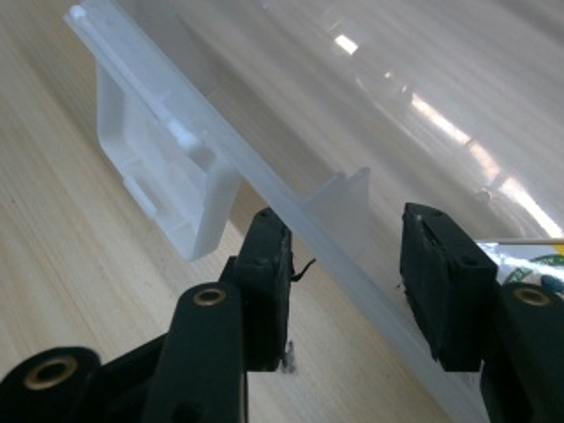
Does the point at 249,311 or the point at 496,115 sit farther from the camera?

The point at 496,115.

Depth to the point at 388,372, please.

Around 15.9 centimetres.

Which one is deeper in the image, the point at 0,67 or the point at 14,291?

The point at 0,67.

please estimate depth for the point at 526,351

Around 5.4 centimetres.

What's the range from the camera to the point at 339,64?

Around 20.3 centimetres.

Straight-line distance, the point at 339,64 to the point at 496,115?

Around 8.4 centimetres.

